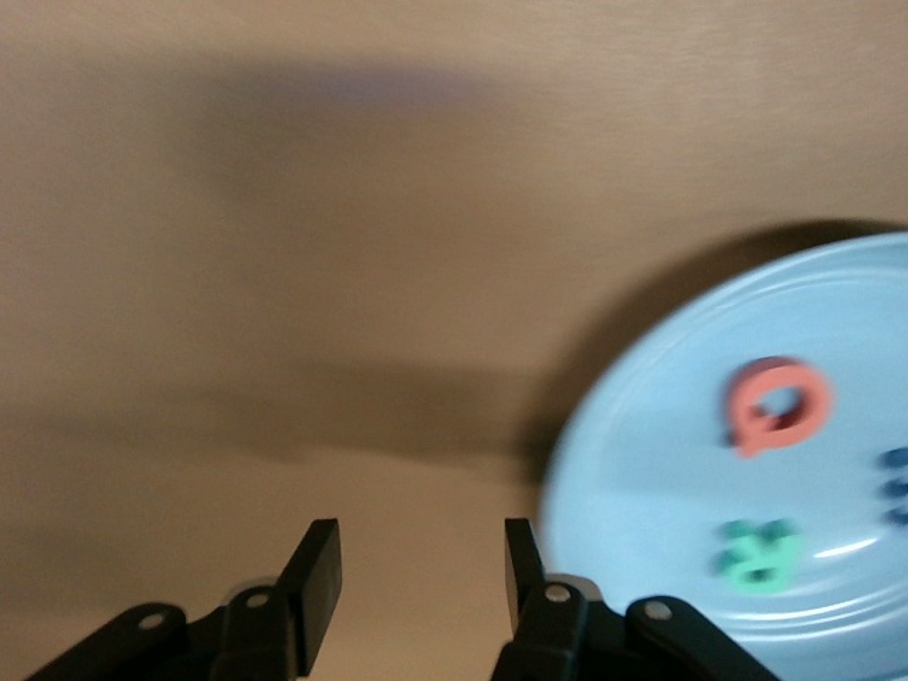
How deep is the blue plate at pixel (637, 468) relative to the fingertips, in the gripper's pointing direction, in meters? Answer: 0.040 m
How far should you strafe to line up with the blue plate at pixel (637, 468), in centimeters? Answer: 7.8 cm to the right
